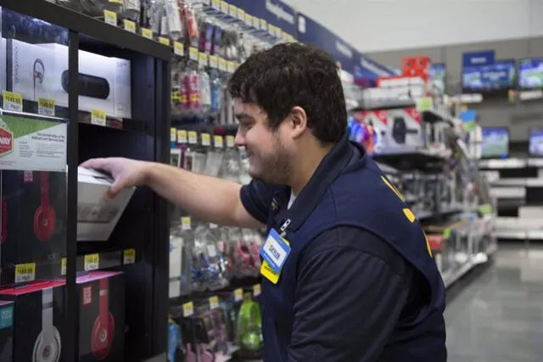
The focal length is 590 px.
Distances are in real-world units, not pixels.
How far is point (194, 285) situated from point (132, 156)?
3.25ft

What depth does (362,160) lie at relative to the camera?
5.29ft

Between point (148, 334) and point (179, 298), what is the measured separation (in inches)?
34.1

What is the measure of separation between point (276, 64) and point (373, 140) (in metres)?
4.00

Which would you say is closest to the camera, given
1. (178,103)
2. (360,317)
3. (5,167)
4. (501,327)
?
(360,317)

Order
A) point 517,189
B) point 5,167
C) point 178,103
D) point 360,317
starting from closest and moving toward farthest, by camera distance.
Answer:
1. point 360,317
2. point 5,167
3. point 178,103
4. point 517,189

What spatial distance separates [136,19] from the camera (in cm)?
254

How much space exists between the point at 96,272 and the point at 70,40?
830 millimetres

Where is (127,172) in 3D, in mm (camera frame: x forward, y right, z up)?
(2072, -504, 28)

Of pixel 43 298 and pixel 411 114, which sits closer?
pixel 43 298

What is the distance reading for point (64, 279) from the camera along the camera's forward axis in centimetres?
173

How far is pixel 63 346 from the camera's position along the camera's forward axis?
5.73ft

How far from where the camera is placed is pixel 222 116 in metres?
3.41

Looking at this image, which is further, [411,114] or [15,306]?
[411,114]

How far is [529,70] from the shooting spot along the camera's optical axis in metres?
11.0

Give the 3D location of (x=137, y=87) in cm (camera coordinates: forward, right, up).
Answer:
(224, -51, 35)

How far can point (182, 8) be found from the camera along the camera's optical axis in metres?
2.90

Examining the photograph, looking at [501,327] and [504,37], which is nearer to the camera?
[501,327]

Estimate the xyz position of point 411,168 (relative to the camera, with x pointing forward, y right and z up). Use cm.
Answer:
(684, 162, 14)

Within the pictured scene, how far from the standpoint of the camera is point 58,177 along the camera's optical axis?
5.76 ft

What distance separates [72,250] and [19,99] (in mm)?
453

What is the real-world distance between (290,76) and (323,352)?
67cm

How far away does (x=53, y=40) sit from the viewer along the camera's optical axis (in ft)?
5.76
